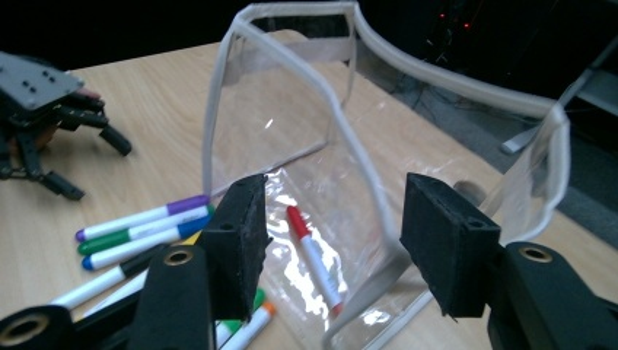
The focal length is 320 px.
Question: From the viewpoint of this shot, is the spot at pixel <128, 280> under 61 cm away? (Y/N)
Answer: Y

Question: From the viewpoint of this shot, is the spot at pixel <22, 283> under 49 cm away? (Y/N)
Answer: Y

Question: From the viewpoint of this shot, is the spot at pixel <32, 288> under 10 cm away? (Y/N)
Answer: N

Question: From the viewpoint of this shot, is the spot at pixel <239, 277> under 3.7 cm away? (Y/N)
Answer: N

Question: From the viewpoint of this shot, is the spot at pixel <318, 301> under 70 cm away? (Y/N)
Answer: Y

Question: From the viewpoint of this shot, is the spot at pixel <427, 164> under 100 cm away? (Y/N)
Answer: Y

